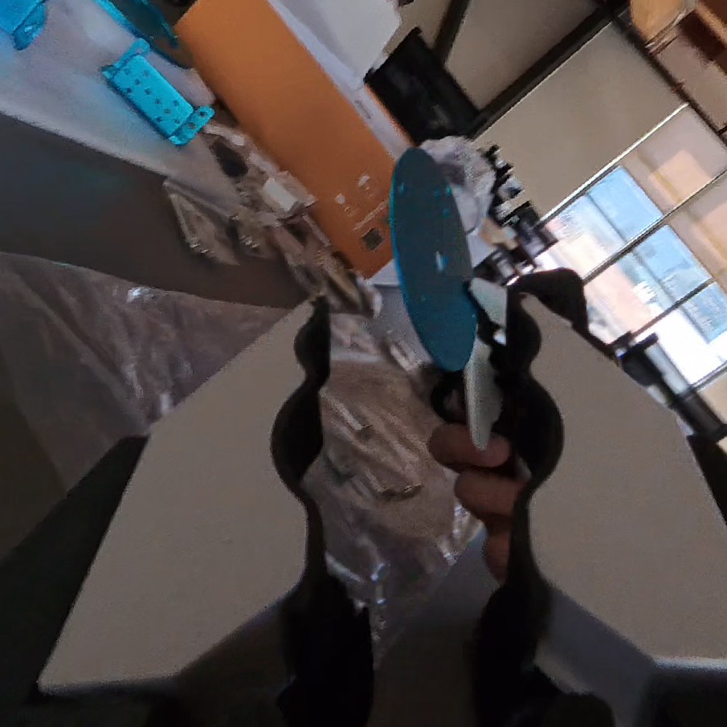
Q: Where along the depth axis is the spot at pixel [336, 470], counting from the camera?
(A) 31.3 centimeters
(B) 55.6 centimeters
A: (A)
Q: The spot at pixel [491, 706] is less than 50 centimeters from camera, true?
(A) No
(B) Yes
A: (B)
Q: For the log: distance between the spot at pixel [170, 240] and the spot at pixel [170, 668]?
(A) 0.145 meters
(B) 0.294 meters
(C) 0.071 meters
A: (B)
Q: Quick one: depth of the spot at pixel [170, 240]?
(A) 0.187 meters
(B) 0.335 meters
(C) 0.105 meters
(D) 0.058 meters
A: (B)
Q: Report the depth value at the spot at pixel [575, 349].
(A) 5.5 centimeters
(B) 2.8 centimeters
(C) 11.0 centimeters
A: (C)
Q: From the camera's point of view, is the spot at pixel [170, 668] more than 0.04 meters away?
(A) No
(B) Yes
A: (B)
